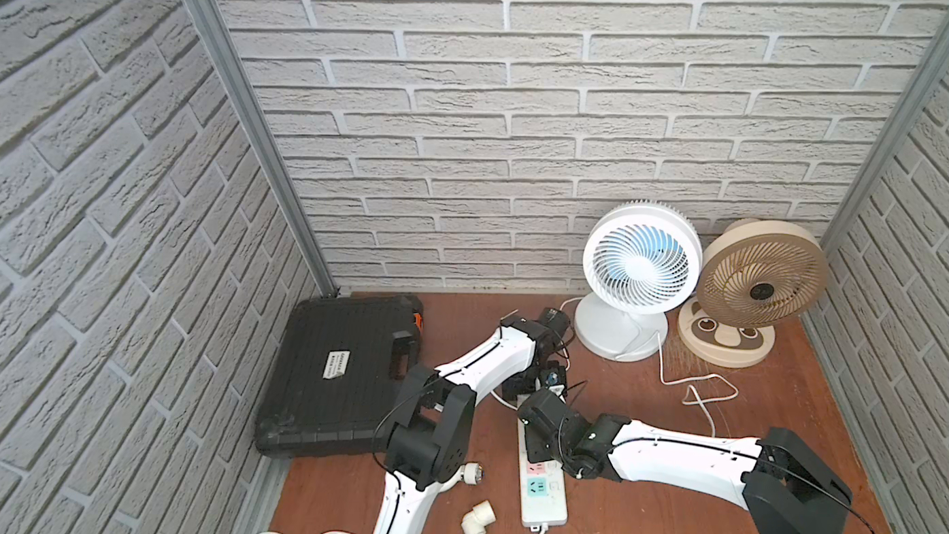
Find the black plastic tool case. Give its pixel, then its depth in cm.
(342, 369), 98.5 cm
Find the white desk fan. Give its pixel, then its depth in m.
(641, 258), 0.908 m
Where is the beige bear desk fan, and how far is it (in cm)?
(756, 278), 92.3 cm
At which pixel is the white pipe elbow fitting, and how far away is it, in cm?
(475, 523), 84.5 cm
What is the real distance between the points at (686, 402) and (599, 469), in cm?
44.5
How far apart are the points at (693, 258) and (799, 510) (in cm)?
50.8
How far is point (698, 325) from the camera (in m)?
1.133
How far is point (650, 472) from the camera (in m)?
0.591
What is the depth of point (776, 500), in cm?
46.7
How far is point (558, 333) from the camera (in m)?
0.877
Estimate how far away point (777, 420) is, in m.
1.012
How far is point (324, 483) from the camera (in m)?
0.922
